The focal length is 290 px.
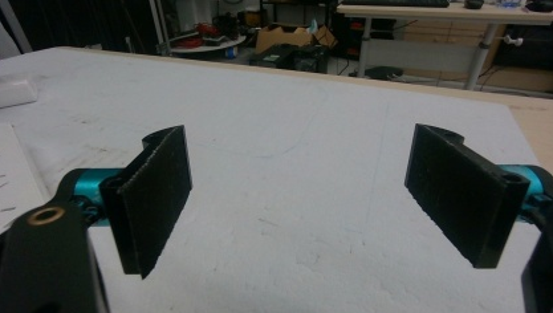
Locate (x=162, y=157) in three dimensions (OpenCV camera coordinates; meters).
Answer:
(-0.034, 0.000, 0.087)

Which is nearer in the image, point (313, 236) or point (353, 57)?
point (313, 236)

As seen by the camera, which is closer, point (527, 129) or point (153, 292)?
point (153, 292)

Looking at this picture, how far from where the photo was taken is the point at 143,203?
0.249ft

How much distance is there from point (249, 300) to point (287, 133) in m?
0.166

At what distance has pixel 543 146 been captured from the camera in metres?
0.253

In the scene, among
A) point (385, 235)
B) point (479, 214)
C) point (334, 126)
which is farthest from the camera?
point (334, 126)

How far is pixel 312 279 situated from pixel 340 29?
2.704 meters

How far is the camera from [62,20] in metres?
1.359

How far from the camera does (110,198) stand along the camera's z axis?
2.66 inches

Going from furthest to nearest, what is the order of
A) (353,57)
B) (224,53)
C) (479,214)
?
(224,53), (353,57), (479,214)

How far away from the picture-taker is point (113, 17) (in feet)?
4.998

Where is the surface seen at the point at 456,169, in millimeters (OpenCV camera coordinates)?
(53, 4, 85)

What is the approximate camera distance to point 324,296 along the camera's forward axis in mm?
144

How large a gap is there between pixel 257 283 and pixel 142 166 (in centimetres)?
10.1

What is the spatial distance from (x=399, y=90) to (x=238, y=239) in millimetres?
290

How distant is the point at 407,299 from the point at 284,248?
2.68 inches

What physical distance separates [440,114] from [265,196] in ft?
0.724

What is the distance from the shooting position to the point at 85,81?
0.413m

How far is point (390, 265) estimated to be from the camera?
0.158 meters

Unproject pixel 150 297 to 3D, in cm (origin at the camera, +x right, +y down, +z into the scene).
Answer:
(-6.4, 7.2, 14.5)

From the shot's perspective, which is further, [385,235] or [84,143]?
[84,143]

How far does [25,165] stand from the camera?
0.629ft
